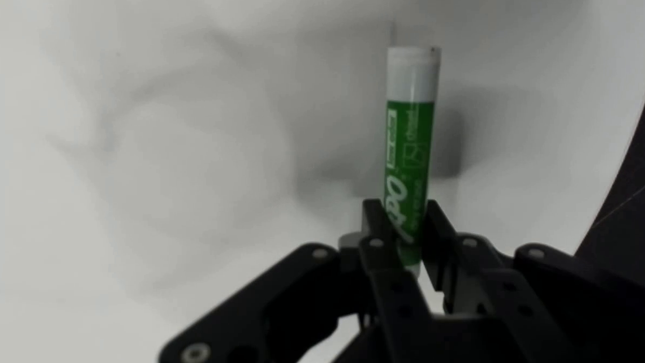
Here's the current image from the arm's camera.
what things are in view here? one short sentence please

there's a green and white expo marker, a black gripper, and a pale white surface with a dark area at the right edge.

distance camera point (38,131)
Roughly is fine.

Point (38,131) sits about 187 mm away.

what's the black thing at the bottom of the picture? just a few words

a robot gripper

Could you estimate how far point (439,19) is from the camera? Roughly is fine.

That's 164 mm.

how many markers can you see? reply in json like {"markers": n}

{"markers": 1}

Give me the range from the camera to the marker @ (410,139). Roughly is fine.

Estimated at 143 mm.

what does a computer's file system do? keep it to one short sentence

it organizes how files are stored and found on a drive.

